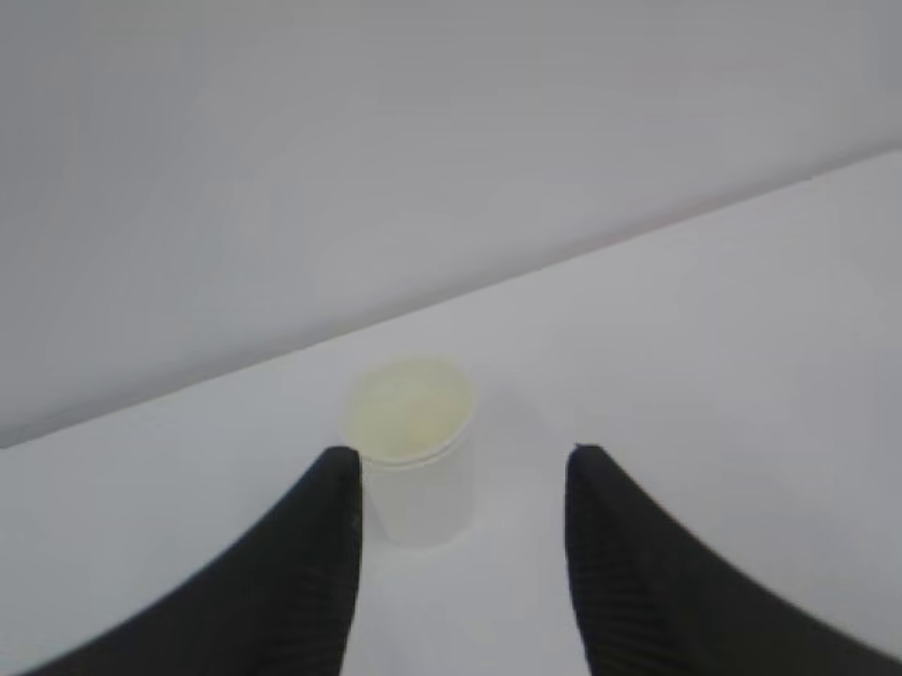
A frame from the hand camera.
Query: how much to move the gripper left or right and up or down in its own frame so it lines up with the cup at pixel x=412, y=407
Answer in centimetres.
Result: Left by 2.4cm / down by 10.5cm.
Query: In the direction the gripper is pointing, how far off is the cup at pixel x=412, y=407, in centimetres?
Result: 22.4cm.
